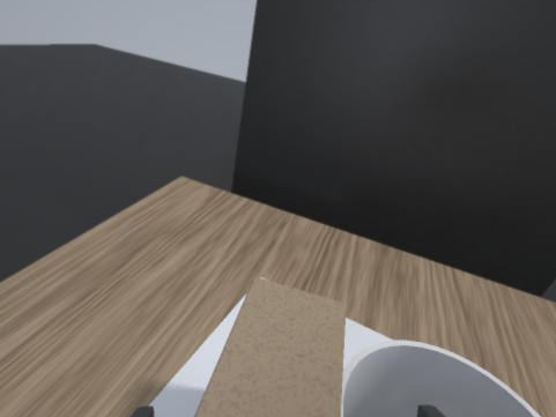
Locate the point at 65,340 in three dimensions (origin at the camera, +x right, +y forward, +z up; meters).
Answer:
(-0.144, 0.217, -0.089)

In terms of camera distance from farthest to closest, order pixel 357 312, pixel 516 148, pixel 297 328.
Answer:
1. pixel 516 148
2. pixel 357 312
3. pixel 297 328

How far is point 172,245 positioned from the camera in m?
0.329

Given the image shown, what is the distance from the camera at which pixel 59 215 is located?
135.6cm

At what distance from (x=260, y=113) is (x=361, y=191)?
225mm

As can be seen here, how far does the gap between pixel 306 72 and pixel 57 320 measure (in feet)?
1.615

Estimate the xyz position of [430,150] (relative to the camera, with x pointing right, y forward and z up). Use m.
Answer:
(0.237, 0.554, 0.088)

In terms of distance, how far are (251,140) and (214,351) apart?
1.541 feet

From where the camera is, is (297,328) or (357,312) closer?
(297,328)

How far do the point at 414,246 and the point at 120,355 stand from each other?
1.764ft

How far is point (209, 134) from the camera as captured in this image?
2.577 m

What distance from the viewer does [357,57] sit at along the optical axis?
53.6 cm

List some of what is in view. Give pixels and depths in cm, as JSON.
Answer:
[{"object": "box", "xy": [268, 410], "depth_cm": 10.5}]

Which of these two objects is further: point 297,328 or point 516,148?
point 516,148

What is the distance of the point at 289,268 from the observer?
0.334 meters

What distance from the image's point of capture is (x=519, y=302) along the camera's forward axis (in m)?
0.361

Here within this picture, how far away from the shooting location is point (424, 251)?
621mm

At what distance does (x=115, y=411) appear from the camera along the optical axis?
7.25 inches
